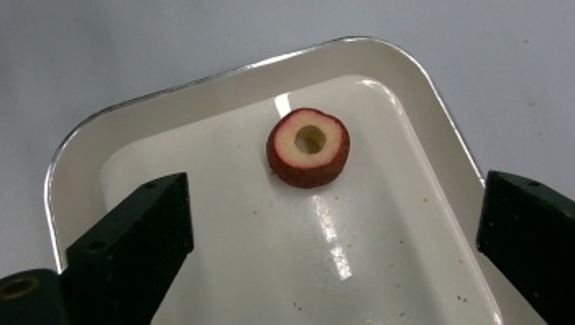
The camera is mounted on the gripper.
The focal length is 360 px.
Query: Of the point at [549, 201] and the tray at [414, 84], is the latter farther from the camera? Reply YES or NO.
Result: YES
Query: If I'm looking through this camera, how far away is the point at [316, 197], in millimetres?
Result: 144mm
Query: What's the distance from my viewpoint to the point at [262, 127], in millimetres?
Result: 153mm
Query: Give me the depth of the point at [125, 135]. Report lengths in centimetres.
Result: 14.6cm
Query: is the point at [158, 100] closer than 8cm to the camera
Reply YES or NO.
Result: NO
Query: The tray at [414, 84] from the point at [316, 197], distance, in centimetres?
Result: 6.3cm
